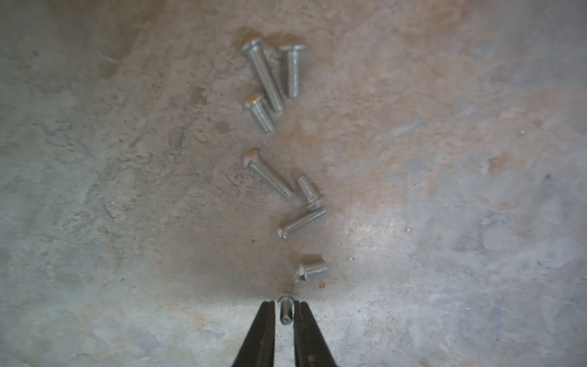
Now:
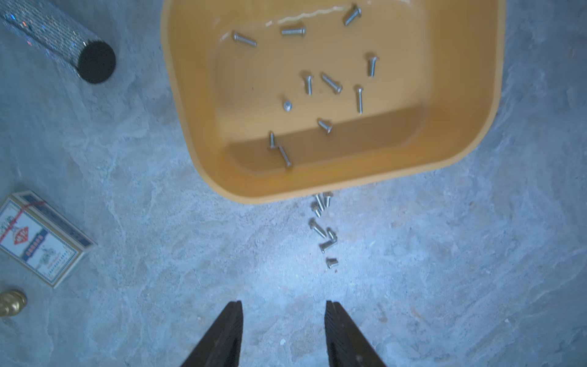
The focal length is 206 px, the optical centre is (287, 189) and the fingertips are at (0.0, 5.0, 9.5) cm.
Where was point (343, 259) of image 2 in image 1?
[342, 256]
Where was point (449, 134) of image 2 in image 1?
out of view
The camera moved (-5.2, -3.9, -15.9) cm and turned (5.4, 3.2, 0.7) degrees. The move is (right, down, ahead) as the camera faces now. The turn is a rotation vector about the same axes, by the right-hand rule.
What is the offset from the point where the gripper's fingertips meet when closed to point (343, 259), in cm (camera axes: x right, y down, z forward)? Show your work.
In image 1: (342, 256)
Lens distortion: small, but non-square pixels can throw off triangulation
Depth ≈ 24.7 cm
Right of the camera ≈ 6.7 cm
Down from the camera ≈ 7.8 cm
From the fingertips = (right, down, depth) - fingertips = (6.7, 7.8, 24.7) - (0.0, 5.0, 9.5) = (6.7, 2.8, 15.2) cm
Would closing now pinch that exact spot? no
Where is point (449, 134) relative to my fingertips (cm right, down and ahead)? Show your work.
In image 1: out of view, so can't triangulate
Depth ≈ 18.3 cm
Right of the camera ≈ 14.5 cm
Down from the camera ≈ -4.6 cm
From the fingertips = (right, down, depth) - fingertips = (14.5, -4.6, 18.3) - (0.0, 5.0, 9.5) = (14.5, -9.6, 8.8) cm
Would closing now pinch that exact spot? no
